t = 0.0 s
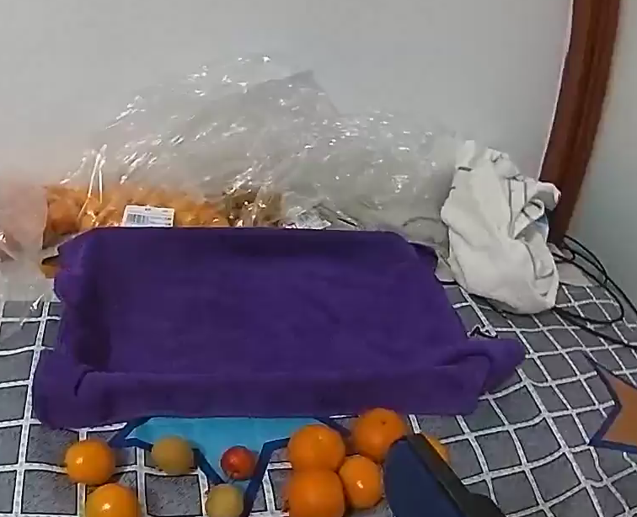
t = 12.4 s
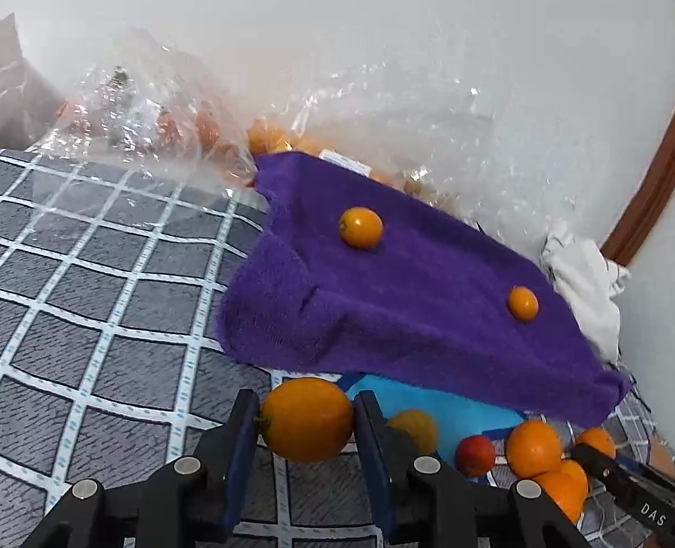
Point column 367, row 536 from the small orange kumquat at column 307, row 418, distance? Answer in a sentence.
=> The small orange kumquat at column 307, row 418 lies at a distance from point column 367, row 536 of about 62 mm.
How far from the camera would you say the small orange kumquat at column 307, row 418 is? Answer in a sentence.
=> From where the picture was taken, the small orange kumquat at column 307, row 418 is about 102 mm away.
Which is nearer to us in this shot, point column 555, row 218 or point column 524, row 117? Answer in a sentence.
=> Of the two, point column 555, row 218 and point column 524, row 117, the one nearest the camera is point column 524, row 117.
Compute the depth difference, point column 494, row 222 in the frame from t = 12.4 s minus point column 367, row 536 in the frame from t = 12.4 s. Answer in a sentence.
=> Taking point column 367, row 536 in the frame from t = 12.4 s as the reference, point column 494, row 222 in the frame from t = 12.4 s is farther away by 314 mm.
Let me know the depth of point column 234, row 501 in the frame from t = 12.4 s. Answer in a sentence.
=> Point column 234, row 501 in the frame from t = 12.4 s lies at roughly 65 mm from the camera.
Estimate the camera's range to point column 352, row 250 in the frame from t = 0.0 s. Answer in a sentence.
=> The camera sees point column 352, row 250 in the frame from t = 0.0 s at a depth of 557 mm.
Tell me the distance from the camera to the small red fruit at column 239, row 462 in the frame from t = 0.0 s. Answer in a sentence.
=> The camera is separated from the small red fruit at column 239, row 462 in the frame from t = 0.0 s by 320 mm.
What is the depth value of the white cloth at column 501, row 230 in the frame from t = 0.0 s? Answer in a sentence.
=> The depth of the white cloth at column 501, row 230 in the frame from t = 0.0 s is 545 mm.
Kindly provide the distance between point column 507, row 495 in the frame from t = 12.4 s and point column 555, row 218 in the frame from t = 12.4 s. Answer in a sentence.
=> The estimated distance from point column 555, row 218 in the frame from t = 12.4 s to point column 507, row 495 in the frame from t = 12.4 s is 652 mm.
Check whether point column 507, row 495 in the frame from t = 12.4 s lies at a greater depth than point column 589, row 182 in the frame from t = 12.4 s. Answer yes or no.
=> no
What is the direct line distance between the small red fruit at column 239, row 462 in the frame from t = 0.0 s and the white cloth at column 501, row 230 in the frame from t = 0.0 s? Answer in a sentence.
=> The distance separating the small red fruit at column 239, row 462 in the frame from t = 0.0 s and the white cloth at column 501, row 230 in the frame from t = 0.0 s is roughly 375 mm.
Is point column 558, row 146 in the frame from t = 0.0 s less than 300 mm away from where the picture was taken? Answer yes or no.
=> no
